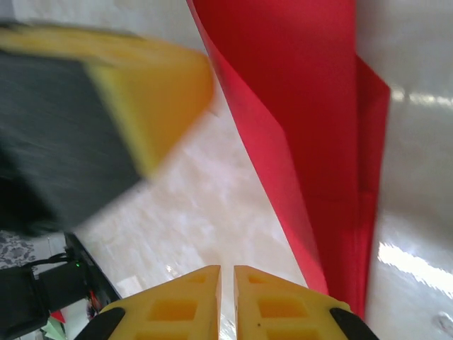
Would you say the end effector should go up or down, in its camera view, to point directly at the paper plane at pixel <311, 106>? up
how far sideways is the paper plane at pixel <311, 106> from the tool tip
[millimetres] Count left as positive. -34
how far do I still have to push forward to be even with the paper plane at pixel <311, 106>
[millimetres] 45
